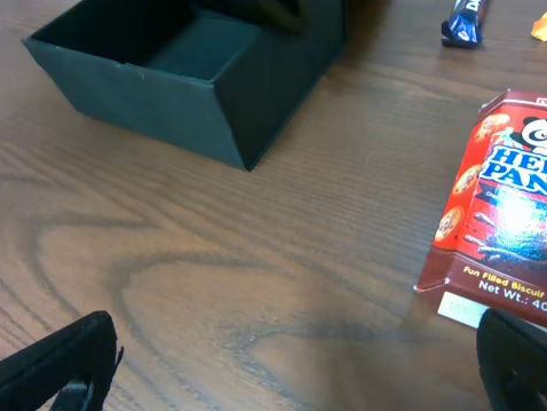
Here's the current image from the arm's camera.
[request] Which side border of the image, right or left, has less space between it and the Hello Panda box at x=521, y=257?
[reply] right
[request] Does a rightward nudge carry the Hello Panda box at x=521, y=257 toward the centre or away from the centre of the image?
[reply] away from the centre
